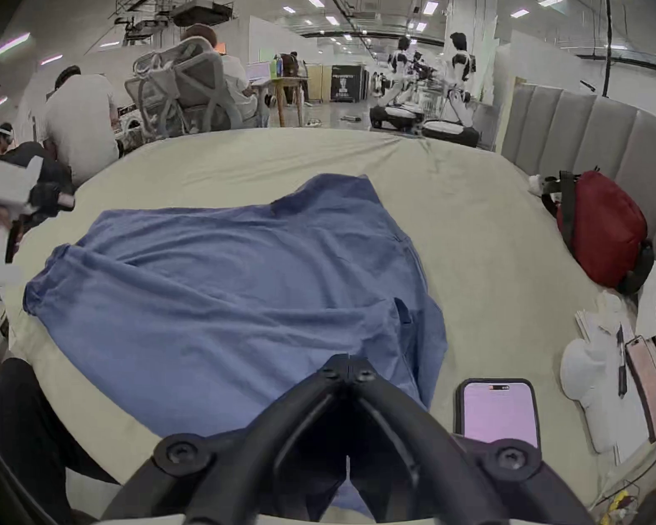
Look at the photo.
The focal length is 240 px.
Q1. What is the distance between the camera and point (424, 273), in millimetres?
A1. ~268 millimetres.

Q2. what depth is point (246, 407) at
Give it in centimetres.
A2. ~15.9 centimetres.

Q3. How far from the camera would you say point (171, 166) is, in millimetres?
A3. ~625 millimetres.

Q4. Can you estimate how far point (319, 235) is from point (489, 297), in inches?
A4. ~9.2 inches.

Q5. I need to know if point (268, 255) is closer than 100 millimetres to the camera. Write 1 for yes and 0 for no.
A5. 0

